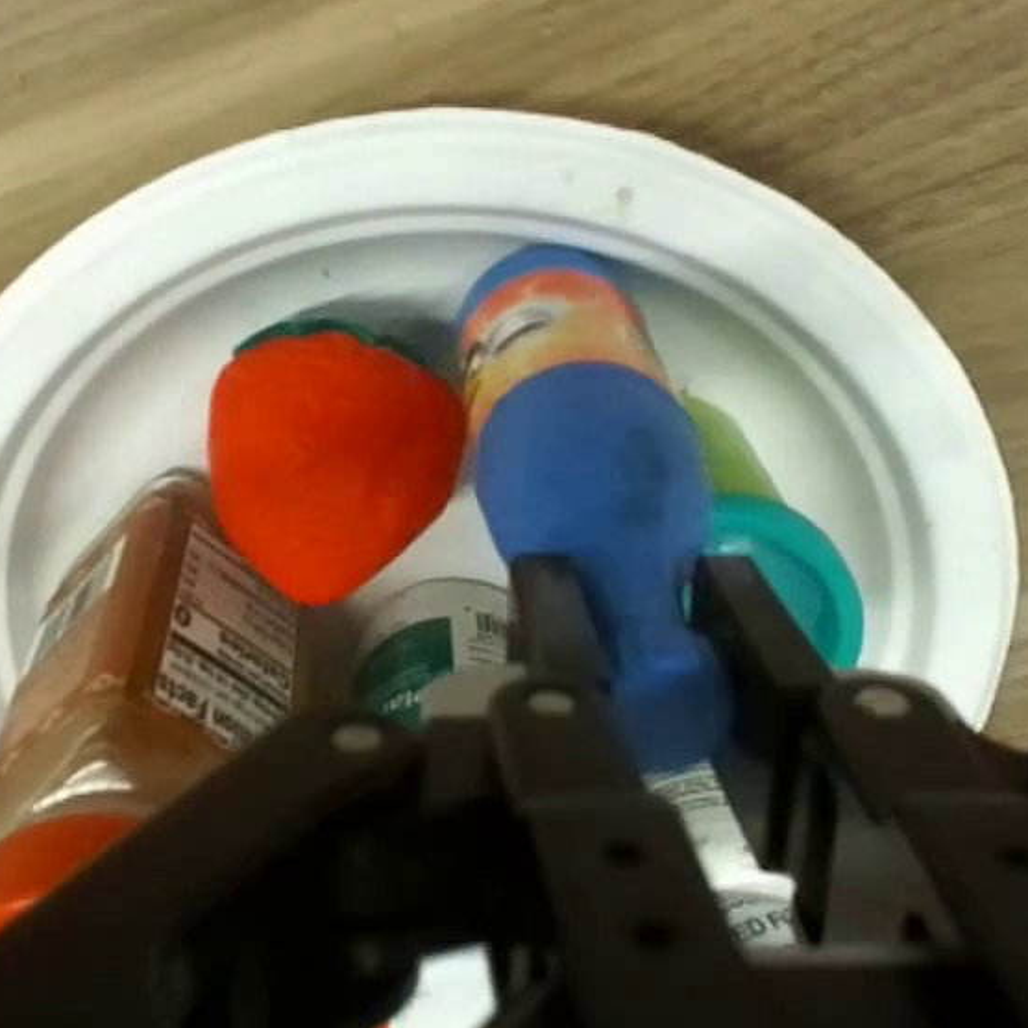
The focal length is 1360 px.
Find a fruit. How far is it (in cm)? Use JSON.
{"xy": [333, 461], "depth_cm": 22.0}
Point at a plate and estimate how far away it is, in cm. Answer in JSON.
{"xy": [426, 165], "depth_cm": 21.9}
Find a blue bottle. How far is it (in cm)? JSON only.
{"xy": [598, 474], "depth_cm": 17.5}
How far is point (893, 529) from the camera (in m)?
0.26
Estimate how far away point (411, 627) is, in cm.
27.2
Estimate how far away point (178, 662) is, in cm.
22.2
